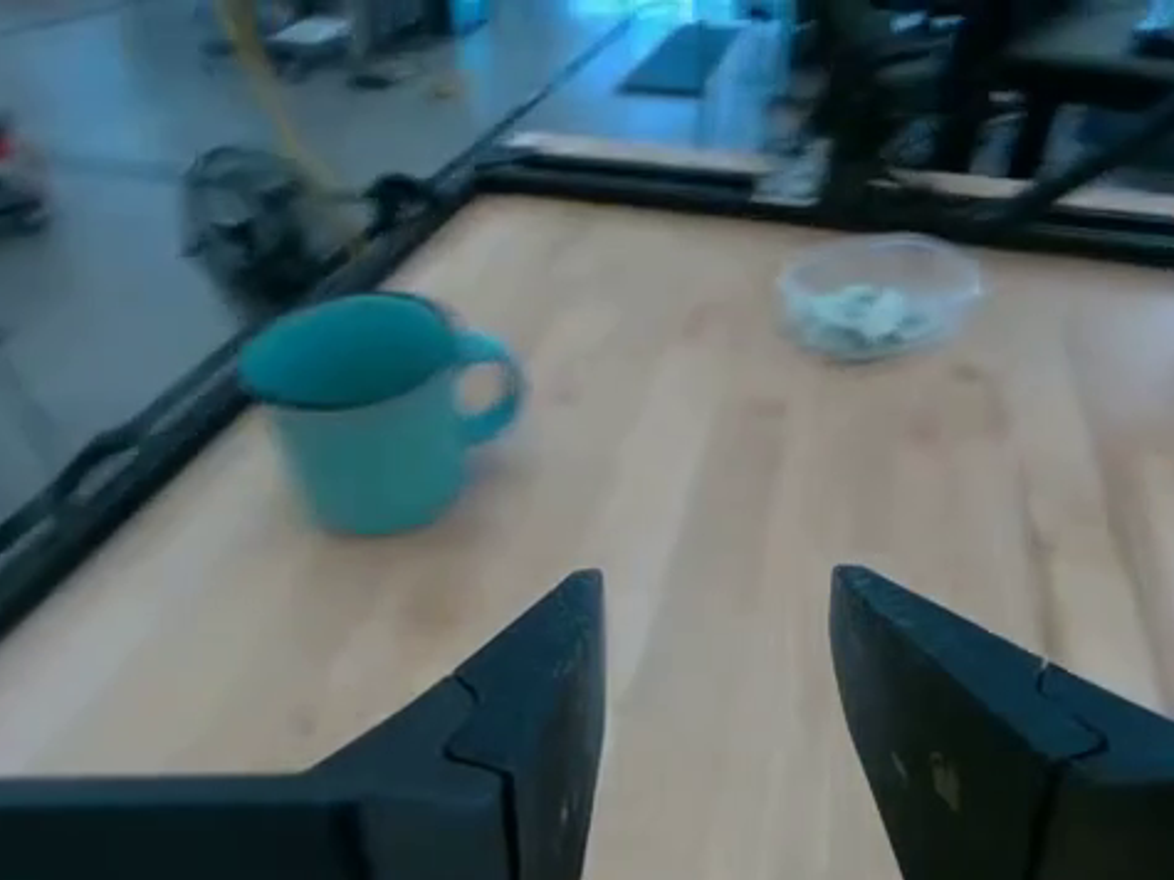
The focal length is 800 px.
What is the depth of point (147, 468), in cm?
45.5
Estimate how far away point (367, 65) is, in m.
3.90
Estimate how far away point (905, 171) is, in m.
0.77
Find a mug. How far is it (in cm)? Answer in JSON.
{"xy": [354, 362], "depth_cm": 45.9}
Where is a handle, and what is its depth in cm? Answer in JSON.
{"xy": [480, 349], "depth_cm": 44.5}
